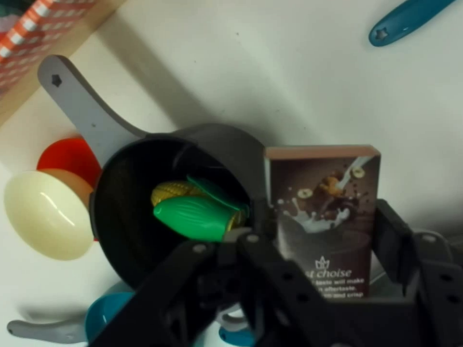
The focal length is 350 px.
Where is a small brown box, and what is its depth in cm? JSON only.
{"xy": [321, 176], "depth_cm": 14.6}
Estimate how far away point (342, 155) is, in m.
0.144
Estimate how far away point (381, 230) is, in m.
0.150
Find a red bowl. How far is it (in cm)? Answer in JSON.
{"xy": [68, 155], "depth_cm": 29.1}
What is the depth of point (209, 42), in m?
0.254
